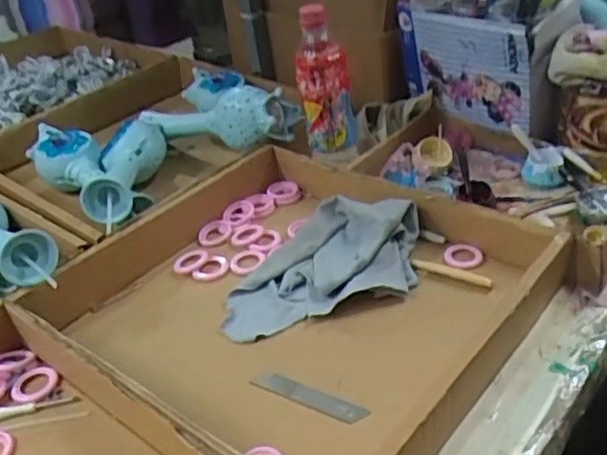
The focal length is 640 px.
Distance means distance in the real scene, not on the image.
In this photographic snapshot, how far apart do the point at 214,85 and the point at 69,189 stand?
0.244 metres

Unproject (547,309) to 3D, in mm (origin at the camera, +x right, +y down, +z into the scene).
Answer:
(216, 73, 553)

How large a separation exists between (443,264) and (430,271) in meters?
0.017

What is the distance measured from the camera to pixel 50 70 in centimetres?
107.5

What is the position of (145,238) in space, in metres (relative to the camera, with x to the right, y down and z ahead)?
(-0.158, 0.011, 0.650)

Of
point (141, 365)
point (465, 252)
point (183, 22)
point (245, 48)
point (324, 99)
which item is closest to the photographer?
point (141, 365)

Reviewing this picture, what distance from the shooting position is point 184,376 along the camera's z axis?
1.765ft

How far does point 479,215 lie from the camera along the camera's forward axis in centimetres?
59.1

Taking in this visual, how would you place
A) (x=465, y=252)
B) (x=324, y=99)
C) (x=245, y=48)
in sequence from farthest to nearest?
(x=245, y=48)
(x=324, y=99)
(x=465, y=252)

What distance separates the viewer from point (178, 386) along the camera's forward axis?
0.533m

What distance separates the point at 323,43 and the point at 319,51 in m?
0.014

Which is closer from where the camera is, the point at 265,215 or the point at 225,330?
the point at 225,330

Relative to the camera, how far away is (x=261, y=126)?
2.484ft

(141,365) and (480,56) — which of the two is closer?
(141,365)

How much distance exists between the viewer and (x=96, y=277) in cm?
62.7

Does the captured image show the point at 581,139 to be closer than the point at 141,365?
No

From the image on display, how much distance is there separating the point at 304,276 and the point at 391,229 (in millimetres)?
94

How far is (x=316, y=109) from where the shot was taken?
72.0 centimetres

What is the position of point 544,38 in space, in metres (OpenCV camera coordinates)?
(0.266, -0.209, 0.691)

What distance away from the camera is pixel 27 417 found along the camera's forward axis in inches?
20.45

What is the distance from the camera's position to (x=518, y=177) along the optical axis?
2.376ft

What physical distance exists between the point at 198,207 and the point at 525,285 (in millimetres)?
365

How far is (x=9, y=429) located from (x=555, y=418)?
0.420 metres
